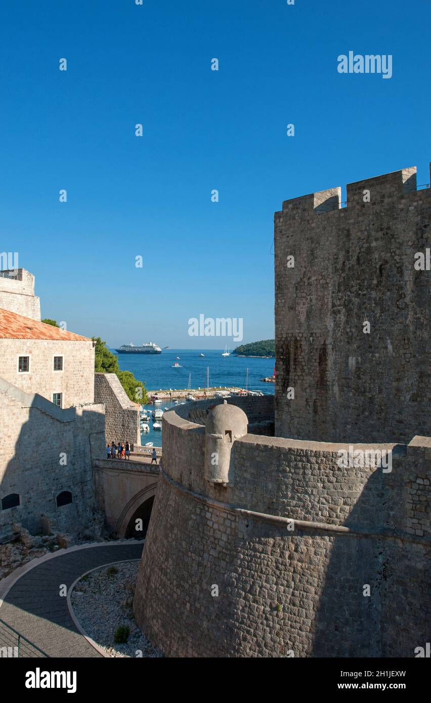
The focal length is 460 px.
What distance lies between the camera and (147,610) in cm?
1106

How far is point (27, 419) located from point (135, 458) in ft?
22.5

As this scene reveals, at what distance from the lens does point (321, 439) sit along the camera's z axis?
12.3 metres

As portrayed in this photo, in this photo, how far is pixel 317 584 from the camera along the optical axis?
26.5 ft

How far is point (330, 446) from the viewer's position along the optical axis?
27.1ft

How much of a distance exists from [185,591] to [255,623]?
189cm

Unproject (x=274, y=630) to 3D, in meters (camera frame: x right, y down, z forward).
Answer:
(1.08, 5.06, 8.28)

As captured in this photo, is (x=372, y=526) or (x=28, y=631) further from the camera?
(x=28, y=631)

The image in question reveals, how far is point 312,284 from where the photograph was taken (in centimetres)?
1273

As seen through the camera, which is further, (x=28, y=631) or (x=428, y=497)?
(x=28, y=631)

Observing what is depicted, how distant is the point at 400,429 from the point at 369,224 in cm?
509

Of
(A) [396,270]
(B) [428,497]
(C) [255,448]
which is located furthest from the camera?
(A) [396,270]

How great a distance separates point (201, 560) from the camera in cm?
966

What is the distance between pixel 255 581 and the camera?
8.66m

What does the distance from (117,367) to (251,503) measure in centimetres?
3527

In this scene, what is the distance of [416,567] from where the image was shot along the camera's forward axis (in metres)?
7.49

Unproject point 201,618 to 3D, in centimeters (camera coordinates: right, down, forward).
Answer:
(-28, 545, 931)

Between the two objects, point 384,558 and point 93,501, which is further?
point 93,501

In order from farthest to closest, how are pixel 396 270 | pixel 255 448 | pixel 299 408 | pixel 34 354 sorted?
pixel 34 354
pixel 299 408
pixel 396 270
pixel 255 448

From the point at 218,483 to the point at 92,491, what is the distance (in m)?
14.3

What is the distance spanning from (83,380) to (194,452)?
51.4 feet

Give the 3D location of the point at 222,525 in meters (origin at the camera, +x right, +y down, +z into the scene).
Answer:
(0.15, 3.56, 9.37)

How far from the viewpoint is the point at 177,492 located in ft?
35.7
